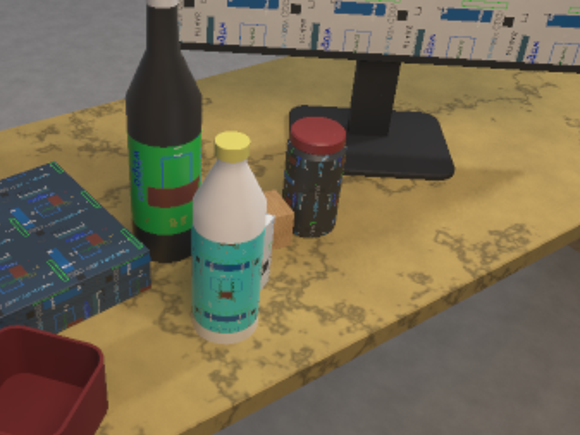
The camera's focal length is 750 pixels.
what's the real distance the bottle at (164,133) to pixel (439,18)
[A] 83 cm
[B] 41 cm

B

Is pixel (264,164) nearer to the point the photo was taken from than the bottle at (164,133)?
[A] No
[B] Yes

A

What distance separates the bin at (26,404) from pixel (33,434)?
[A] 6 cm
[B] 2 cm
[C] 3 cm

C

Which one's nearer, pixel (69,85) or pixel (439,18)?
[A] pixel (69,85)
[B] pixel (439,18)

B

